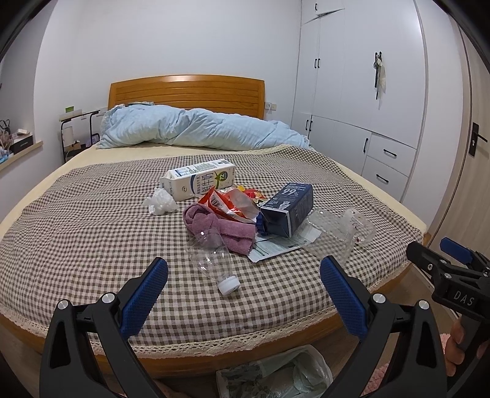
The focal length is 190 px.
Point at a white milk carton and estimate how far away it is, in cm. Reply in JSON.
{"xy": [199, 181], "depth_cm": 52.2}
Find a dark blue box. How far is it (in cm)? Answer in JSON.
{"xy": [289, 210], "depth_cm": 34.1}
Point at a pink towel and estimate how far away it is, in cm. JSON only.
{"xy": [219, 228], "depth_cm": 34.0}
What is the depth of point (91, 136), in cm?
129.1
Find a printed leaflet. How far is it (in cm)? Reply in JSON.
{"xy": [276, 246], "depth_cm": 36.4}
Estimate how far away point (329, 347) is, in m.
0.510
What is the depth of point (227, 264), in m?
0.315
